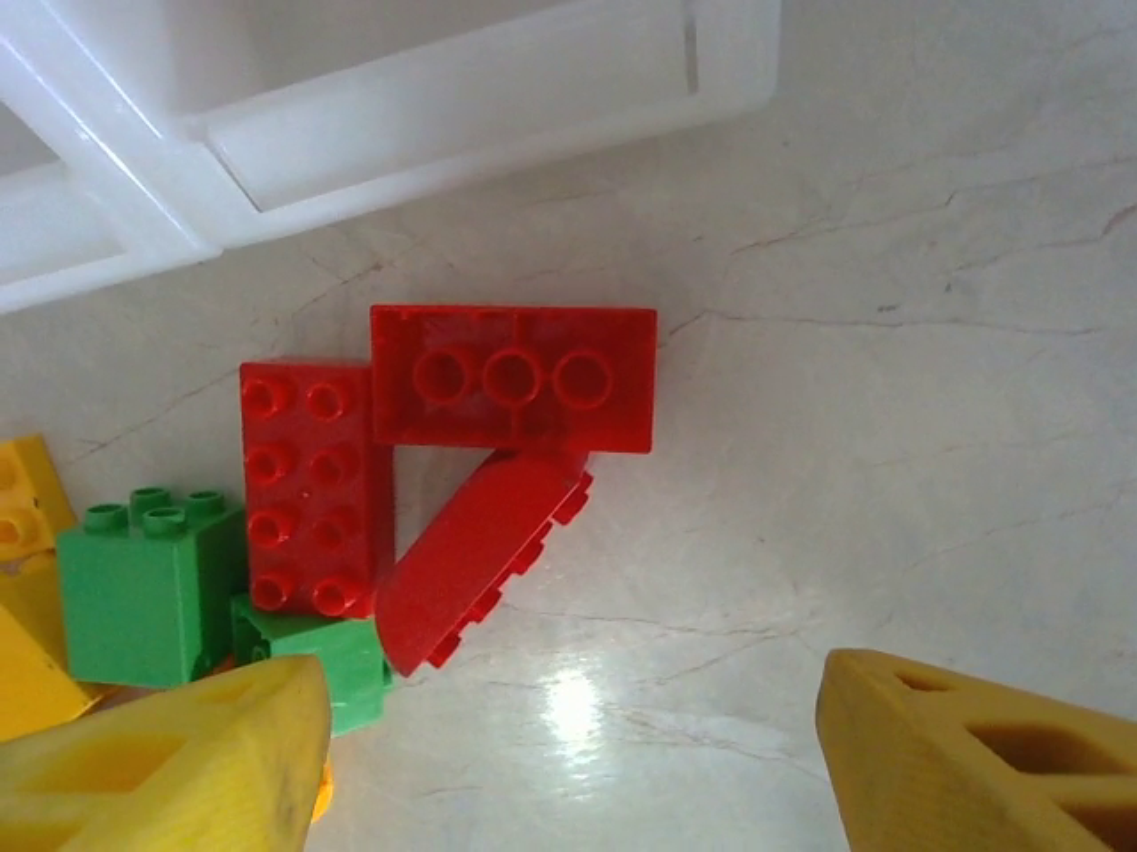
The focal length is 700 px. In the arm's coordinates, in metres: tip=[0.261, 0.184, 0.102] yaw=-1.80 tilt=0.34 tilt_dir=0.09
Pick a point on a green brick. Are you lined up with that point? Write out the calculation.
Green brick: pixel (148, 586)
Going straight down, the gripper lands at: (607, 515)
Error right in the picture: about -0.107 m
Error up in the picture: about -0.011 m
Picture right, in the arm's axes = (cos(yaw), sin(yaw)) = (cos(-1.80), sin(-1.80)) = (-0.227, -0.974)
Picture up, in the arm's axes = (-sin(yaw), cos(yaw)) = (0.974, -0.227)
Move = error right * picture right + error up * picture up = -0.107 * (-0.227, -0.974) + (-0.011) * (0.974, -0.227) = (0.014, 0.107) m
New position = tip + move = (0.261, 0.184) + (0.014, 0.107) = (0.275, 0.291) m
Distance to move = sqrt(0.014^2 + 0.107^2) = 0.108 m
Lined up (within 0.02 m)? 0.108 >= 0.02, so no
